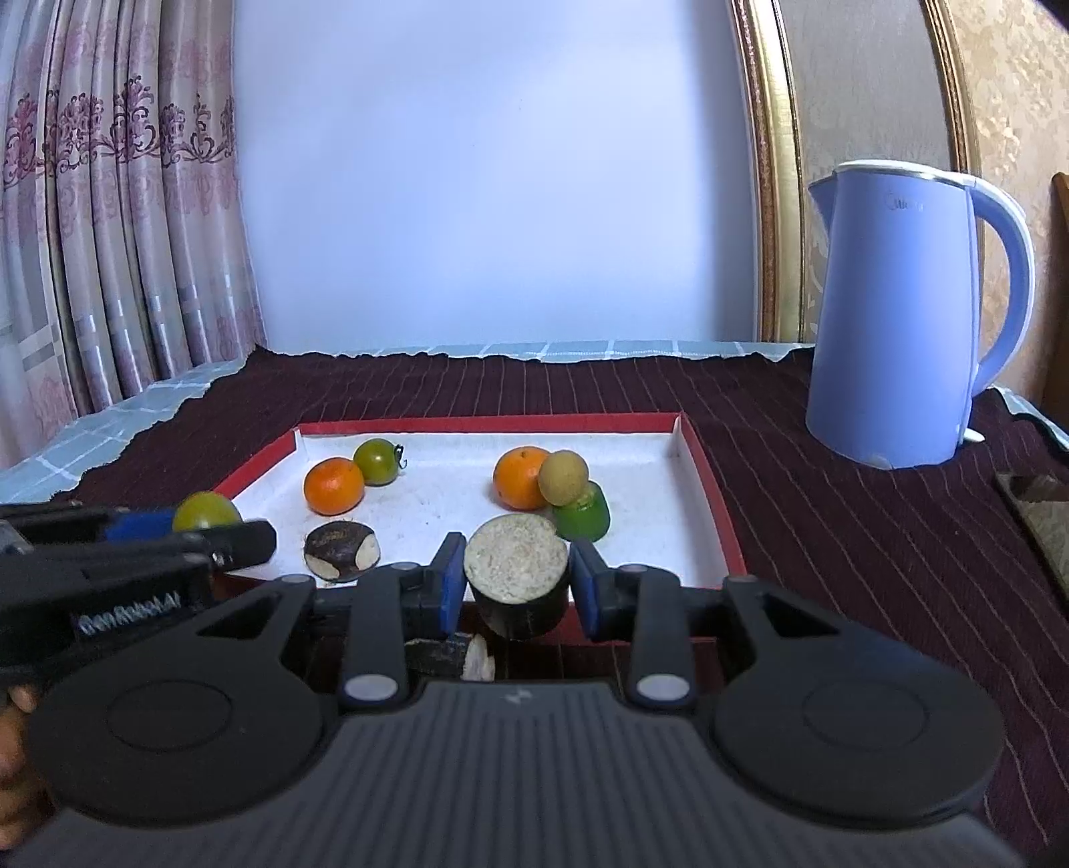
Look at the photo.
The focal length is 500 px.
Q1. To push the blue kettle off the nearer of the photo's left and right edges, which side of it do I poke, left or right? Return JSON.
A1. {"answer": "left"}

Q2. Project the centers of the blue kettle and the small yellow fruit seen at (566, 474) onto the image's horizontal axis. Which end of the resulting interval, right or left, comes from the small yellow fruit seen at (566, 474)? Return JSON.
A2. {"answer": "left"}

